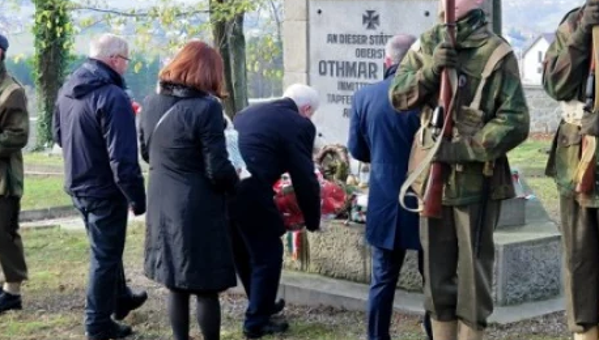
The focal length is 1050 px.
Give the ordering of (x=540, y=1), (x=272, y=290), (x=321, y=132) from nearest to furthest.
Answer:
(x=272, y=290) < (x=321, y=132) < (x=540, y=1)

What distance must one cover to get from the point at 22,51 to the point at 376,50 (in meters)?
7.79

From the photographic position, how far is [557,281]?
7.03 meters

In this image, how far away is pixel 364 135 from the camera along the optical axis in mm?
5901

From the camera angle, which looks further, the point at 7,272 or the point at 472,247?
the point at 7,272

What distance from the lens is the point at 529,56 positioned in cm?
3184

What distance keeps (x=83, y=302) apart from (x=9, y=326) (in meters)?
0.77

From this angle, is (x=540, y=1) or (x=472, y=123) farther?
(x=540, y=1)

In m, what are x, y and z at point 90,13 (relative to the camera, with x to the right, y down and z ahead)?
(-2.75, -2.08, 14.19)

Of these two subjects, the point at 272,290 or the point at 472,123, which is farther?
the point at 272,290

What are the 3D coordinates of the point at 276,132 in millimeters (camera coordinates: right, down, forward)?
(-136, -227, 6419)

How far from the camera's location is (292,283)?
7502mm

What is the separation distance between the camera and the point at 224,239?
5.53m

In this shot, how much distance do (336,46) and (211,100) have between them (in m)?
2.77

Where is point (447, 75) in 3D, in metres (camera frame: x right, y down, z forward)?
(0.72, -0.46, 5.07)

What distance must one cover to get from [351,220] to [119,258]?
62.2 inches

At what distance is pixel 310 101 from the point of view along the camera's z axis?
6552 mm

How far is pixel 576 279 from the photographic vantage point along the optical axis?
195 inches

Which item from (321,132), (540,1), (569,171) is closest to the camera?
(569,171)

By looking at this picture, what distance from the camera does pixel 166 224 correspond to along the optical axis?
18.2ft

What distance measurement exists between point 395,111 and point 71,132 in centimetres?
220

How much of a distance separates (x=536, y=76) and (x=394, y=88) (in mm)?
21912

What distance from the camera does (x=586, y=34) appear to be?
4764mm
